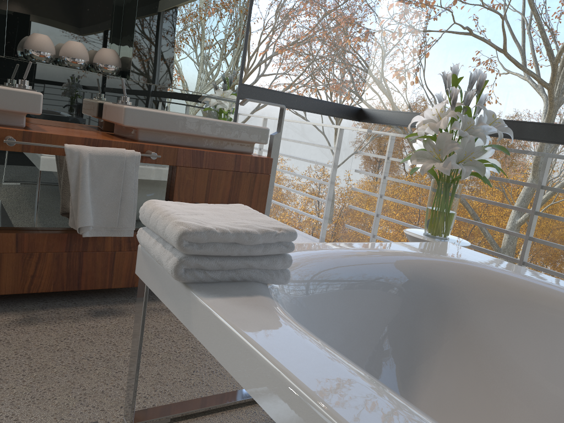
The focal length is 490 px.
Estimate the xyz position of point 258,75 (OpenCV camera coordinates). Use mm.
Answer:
(-1180, -6598, 24620)

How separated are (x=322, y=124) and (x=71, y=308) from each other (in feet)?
23.0

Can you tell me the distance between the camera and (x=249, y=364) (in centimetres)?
82

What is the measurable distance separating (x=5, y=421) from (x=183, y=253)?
727mm

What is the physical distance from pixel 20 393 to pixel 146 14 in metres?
1.80

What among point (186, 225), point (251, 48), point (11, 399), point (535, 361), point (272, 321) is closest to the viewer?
point (272, 321)

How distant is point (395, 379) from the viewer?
5.08 ft

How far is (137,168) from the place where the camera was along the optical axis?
203 centimetres

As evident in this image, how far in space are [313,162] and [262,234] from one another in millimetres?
7540

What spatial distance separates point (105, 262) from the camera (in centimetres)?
212

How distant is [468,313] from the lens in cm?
164

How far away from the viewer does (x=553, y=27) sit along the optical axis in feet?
13.7

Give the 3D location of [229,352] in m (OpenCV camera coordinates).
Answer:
(-0.09, 0.26, 0.88)

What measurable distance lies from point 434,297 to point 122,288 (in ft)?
4.75

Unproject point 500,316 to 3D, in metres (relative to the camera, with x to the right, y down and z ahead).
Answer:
(0.71, 0.36, 1.60)

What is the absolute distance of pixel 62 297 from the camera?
2.12m

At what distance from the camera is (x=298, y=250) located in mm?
1513

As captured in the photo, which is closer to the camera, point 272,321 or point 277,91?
point 272,321

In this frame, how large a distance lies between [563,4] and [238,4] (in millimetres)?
18650

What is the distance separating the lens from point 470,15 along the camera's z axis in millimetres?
4845

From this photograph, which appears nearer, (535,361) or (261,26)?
(535,361)

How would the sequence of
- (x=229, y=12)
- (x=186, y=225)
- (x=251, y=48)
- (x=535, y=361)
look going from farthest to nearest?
(x=251, y=48), (x=229, y=12), (x=535, y=361), (x=186, y=225)

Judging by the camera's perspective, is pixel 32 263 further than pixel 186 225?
Yes
